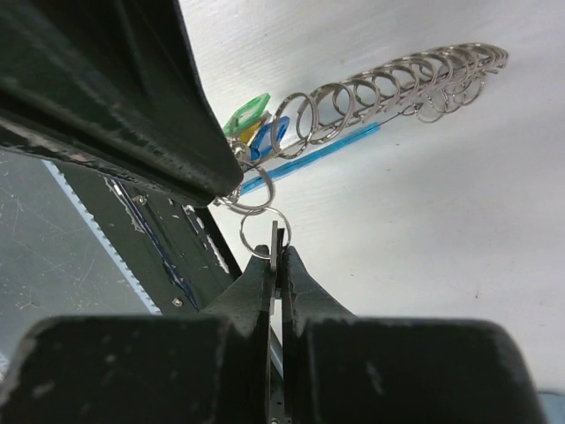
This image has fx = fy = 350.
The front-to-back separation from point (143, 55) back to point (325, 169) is 19.7 centimetres.
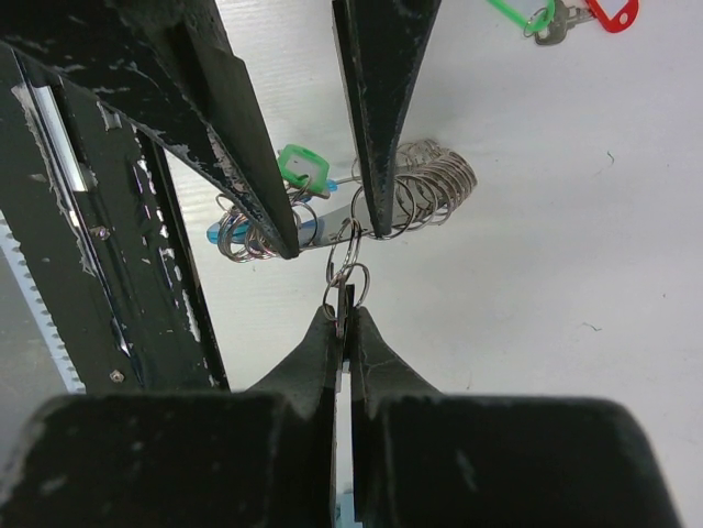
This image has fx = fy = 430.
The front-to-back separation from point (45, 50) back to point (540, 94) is 21.7 centimetres.
